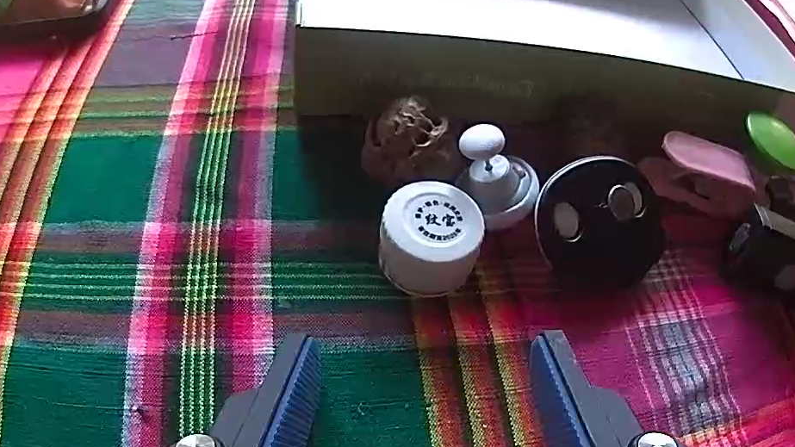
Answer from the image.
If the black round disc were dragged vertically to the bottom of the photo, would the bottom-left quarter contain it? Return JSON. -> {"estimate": "no"}
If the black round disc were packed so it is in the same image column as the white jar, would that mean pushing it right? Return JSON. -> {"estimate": "no"}
